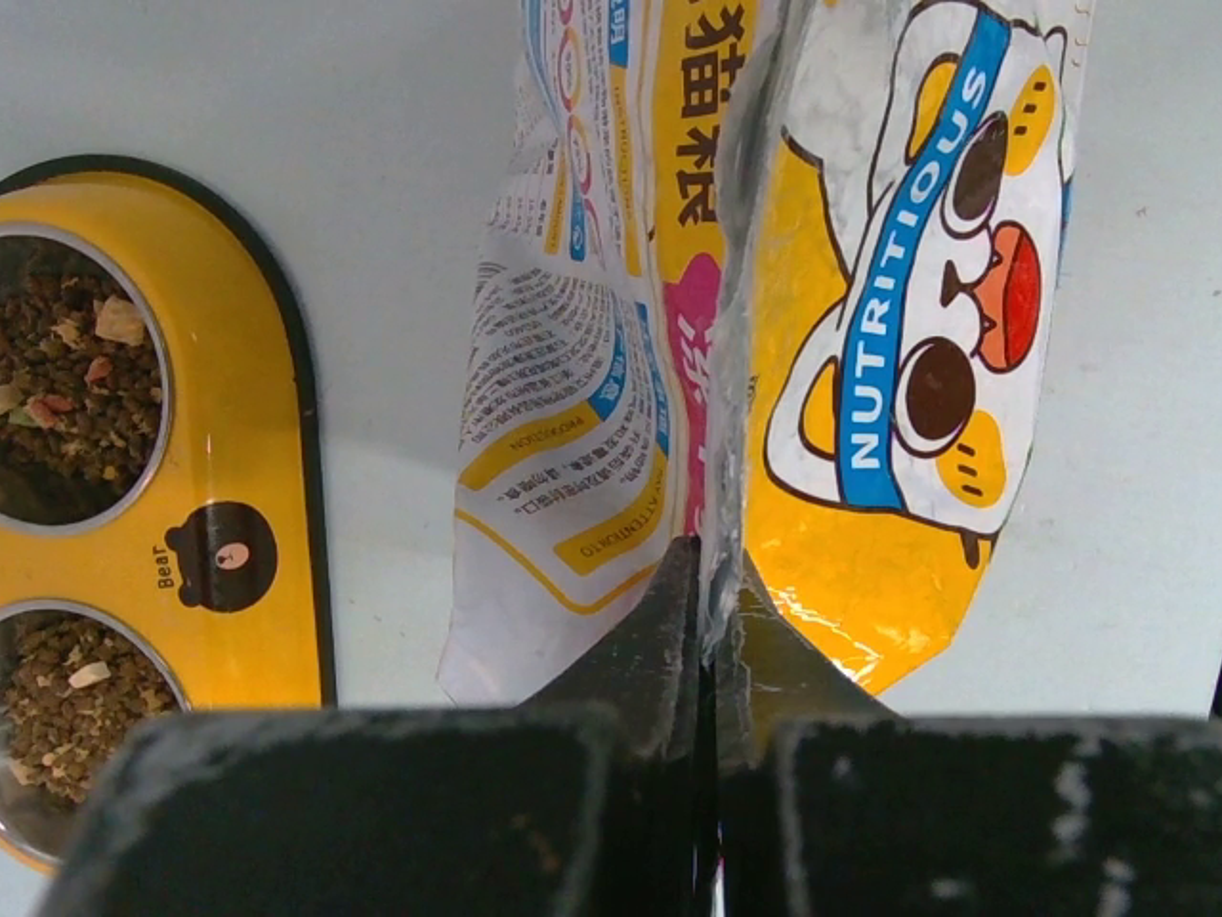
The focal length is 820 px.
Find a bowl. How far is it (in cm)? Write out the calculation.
Position in the image: (23, 495)
Endpoints: (41, 226), (41, 532)
Apparent size = 532 - 226 = 306 px
Actual size ≈ 13.8 cm
Distance = focal length × actual size / apparent size = 820 × 13.8 / 306 = 37.0 cm
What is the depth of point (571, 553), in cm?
17.1
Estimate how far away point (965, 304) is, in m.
0.184
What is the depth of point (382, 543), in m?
0.400
